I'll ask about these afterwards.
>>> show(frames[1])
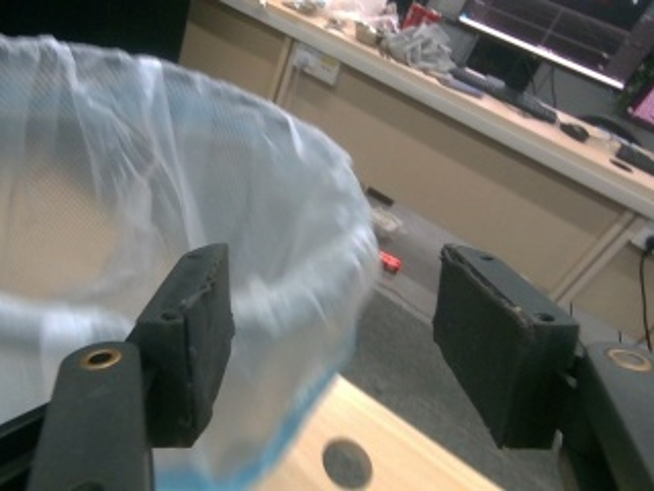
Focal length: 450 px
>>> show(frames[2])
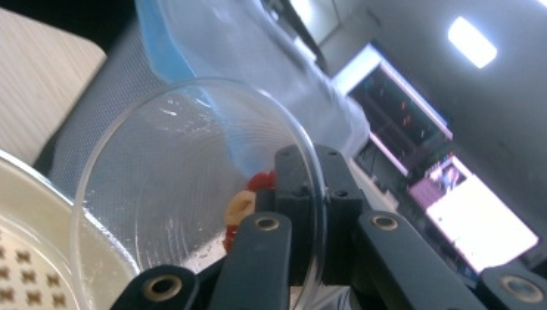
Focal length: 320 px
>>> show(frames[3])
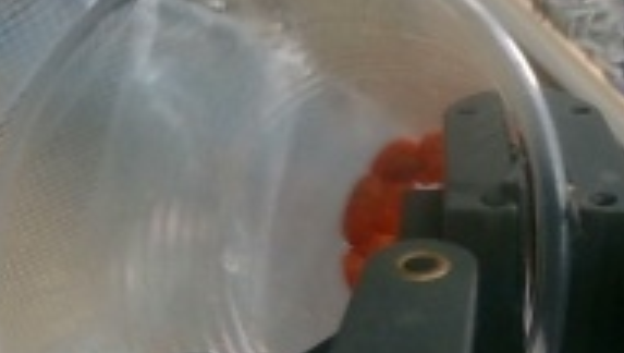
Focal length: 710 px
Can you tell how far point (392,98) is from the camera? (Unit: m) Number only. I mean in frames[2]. 1.71
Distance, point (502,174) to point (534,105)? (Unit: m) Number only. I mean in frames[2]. 0.93
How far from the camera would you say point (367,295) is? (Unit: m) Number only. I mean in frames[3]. 0.07
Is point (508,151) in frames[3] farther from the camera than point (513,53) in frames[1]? Nope
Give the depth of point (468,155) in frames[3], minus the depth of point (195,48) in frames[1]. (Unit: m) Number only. -1.53
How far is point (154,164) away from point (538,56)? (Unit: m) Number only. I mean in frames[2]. 3.02
